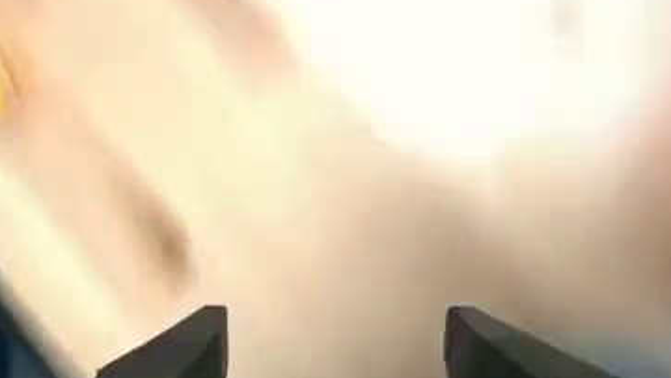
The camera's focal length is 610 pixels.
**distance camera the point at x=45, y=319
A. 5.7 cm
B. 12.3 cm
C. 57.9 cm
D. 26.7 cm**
D

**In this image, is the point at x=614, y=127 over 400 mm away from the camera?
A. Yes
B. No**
B

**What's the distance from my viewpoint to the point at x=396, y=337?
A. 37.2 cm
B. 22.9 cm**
B

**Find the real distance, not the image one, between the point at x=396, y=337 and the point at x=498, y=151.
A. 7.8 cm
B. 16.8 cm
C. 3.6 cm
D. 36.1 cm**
A

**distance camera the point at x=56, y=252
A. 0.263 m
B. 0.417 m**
A

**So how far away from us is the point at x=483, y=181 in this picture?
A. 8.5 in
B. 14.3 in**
A

